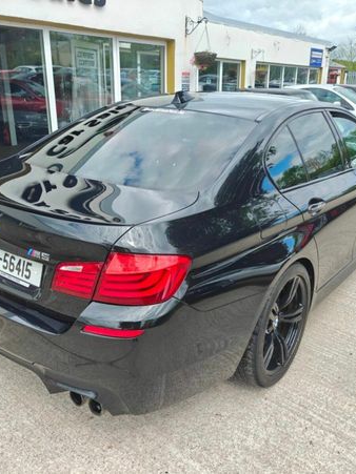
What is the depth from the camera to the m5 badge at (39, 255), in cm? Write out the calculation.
Edges: (26, 251), (50, 258)
Actual size across the view ≈ 9.5 cm
Apparent size = sqrt((50 - 26)^2 + (258 - 251)^2) = 25 px
Focal length ≈ 440 px
Depth = focal length * actual size / apparent size = 440 * 9.5 / 25 = 167.2 cm
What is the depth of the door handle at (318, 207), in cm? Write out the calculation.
Edges: (307, 207), (325, 207)
Actual size across the view ≈ 9.4 cm
Apparent size = 325 - 307 = 18 px
Depth = focal length * actual size / apparent size = 440 * 9.4 / 18 = 229.8 cm
